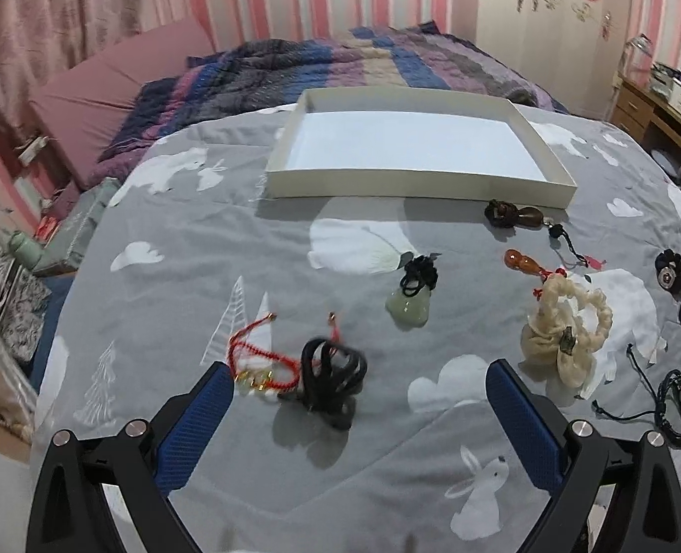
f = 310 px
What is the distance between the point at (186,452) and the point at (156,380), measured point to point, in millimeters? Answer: ~162 millimeters
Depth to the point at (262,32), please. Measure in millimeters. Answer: It's roughly 2062 millimeters from the lens.
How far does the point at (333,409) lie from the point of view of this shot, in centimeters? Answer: About 16.5 centimeters.
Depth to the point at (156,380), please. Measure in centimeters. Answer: Looks like 19.8 centimeters.
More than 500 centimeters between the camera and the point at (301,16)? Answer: No.
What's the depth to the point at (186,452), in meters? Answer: About 0.071 meters from the camera.
